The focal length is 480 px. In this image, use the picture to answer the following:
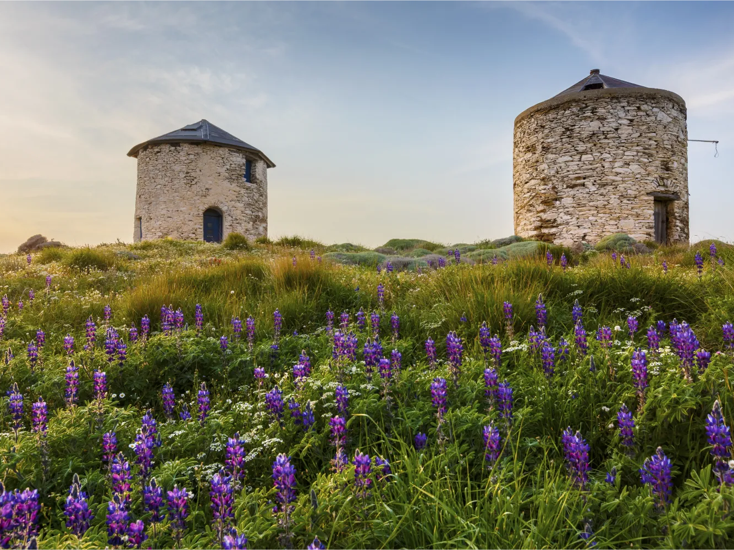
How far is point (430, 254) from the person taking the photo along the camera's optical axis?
14.8 m

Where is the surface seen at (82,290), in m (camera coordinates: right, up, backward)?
(-5.30, -0.30, -9.22)

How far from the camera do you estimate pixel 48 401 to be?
384cm

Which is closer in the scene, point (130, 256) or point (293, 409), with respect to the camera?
point (293, 409)

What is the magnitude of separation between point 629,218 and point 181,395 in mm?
18912

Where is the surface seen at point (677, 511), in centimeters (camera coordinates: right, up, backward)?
(116, -89, -178)

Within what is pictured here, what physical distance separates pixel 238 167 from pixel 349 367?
30487 millimetres

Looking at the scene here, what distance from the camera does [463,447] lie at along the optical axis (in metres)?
2.35

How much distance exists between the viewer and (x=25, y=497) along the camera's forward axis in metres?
1.59

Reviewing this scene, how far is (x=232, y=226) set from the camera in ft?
105

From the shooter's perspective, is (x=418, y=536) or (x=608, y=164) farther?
(x=608, y=164)

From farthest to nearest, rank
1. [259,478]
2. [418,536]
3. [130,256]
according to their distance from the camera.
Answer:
[130,256]
[259,478]
[418,536]

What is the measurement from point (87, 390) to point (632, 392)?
3.93 metres

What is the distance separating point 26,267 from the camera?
12.4 m

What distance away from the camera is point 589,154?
18.6 metres

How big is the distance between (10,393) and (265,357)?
72.0 inches

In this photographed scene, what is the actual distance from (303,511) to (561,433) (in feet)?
5.32

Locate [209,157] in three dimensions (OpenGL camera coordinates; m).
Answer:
(-9.83, 7.36, -30.67)

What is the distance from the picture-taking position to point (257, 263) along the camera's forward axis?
9.12 m

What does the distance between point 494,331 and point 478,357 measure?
83 cm

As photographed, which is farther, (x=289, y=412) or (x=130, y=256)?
(x=130, y=256)

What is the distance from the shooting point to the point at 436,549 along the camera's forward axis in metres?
1.85

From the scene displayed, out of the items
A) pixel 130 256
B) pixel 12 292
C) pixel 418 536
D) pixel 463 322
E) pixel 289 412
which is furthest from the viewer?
pixel 130 256
